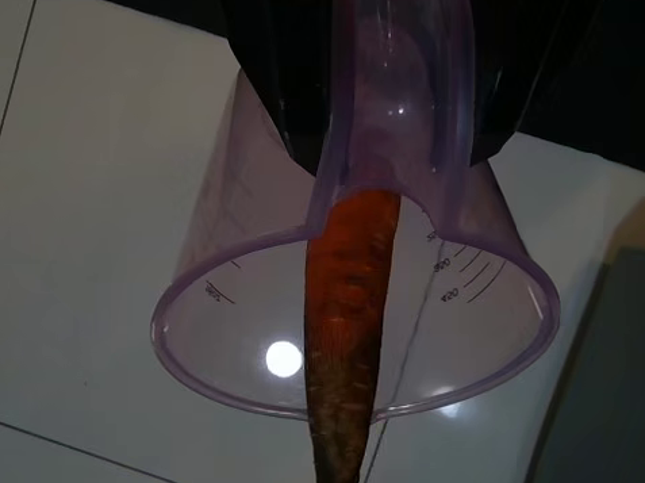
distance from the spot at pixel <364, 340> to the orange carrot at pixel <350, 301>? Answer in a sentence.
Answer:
The spot at pixel <364, 340> and the orange carrot at pixel <350, 301> sit about 1.0 cm from each other.
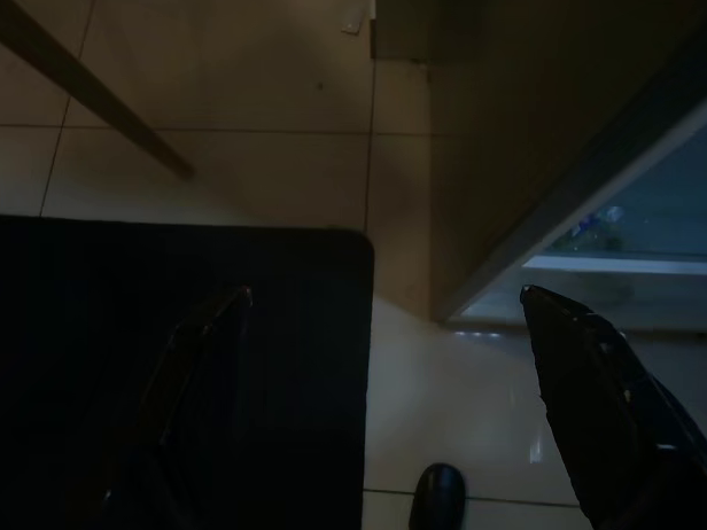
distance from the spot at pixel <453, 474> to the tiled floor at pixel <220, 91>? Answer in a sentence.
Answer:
The spot at pixel <453, 474> and the tiled floor at pixel <220, 91> sit about 76.0 cm from each other.
